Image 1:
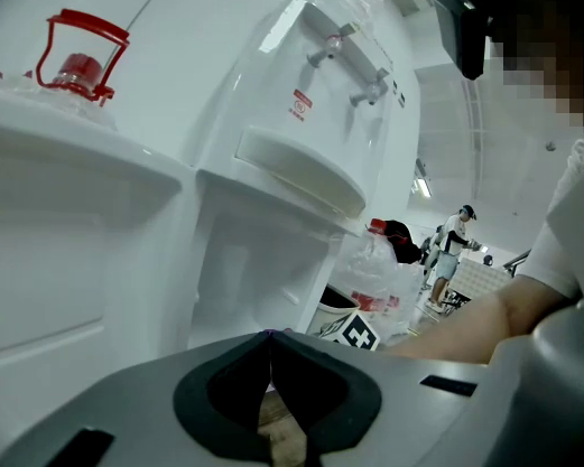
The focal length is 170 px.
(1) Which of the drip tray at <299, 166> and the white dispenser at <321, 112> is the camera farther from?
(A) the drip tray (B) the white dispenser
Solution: (B) the white dispenser
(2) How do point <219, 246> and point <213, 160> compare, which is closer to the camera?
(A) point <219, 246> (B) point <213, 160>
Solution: (B) point <213, 160>
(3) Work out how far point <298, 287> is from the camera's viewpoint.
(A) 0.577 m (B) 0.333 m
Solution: (B) 0.333 m
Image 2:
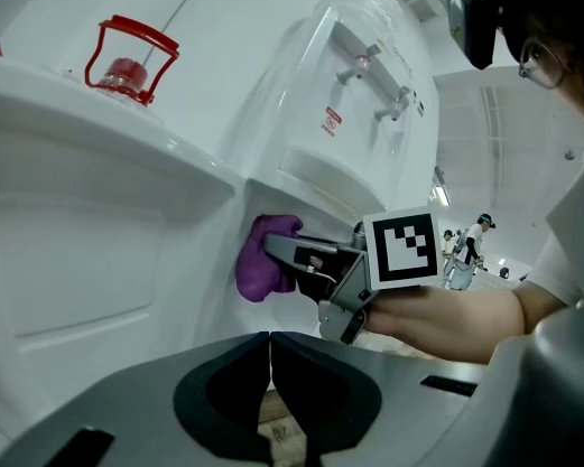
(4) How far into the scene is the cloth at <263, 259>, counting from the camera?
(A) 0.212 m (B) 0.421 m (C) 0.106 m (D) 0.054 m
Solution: (A) 0.212 m
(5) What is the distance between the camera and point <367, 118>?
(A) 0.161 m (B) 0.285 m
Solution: (B) 0.285 m
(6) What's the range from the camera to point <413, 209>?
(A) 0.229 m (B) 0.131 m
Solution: (B) 0.131 m
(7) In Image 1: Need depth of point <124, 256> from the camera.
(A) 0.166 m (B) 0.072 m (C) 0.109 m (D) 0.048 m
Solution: (C) 0.109 m
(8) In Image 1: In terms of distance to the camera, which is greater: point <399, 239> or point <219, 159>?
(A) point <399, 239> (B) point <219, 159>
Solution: (A) point <399, 239>
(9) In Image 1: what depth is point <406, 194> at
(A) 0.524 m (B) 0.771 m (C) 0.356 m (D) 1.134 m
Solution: (D) 1.134 m
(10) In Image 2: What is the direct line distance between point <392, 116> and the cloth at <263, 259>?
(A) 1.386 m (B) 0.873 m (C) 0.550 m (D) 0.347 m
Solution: (D) 0.347 m
